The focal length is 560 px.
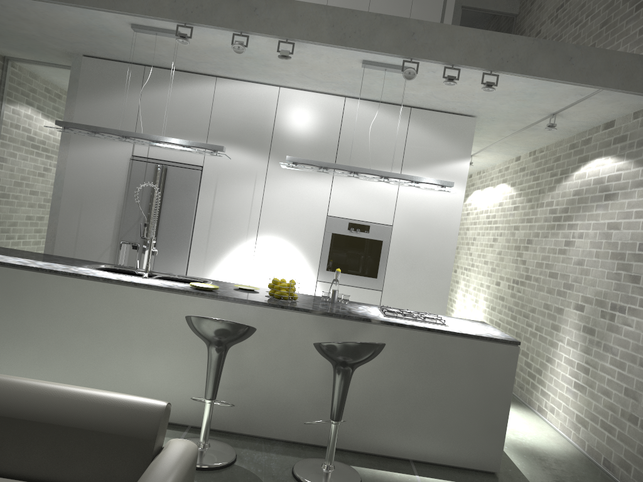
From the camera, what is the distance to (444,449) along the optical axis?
401 cm

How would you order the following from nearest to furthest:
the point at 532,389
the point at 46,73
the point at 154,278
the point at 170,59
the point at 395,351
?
1. the point at 395,351
2. the point at 154,278
3. the point at 170,59
4. the point at 532,389
5. the point at 46,73

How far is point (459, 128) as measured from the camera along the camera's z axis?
587 centimetres

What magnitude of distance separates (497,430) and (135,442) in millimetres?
2710

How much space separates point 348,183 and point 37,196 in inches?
144

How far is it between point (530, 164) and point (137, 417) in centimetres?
621

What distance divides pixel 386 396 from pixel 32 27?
4555 millimetres

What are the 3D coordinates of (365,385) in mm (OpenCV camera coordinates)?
(318, 1040, 4000)

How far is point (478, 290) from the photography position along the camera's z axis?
857cm

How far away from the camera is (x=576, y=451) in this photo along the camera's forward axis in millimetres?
4822

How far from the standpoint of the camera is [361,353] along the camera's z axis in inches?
131

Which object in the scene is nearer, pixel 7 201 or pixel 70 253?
pixel 70 253

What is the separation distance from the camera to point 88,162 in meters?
5.87

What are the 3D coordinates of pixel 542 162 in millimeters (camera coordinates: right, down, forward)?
(2695, -954, 6798)

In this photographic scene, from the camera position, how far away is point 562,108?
5.10 m

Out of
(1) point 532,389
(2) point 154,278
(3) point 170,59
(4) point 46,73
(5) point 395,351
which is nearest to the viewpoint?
(5) point 395,351

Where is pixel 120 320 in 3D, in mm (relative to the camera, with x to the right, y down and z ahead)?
(-1438, 569, 3992)

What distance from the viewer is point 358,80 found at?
5.23 meters

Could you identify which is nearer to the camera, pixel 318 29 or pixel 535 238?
pixel 318 29

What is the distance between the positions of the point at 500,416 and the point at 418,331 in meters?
0.85

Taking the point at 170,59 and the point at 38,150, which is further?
the point at 38,150

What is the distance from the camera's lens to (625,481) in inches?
164

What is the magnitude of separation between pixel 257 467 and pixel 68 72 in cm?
518
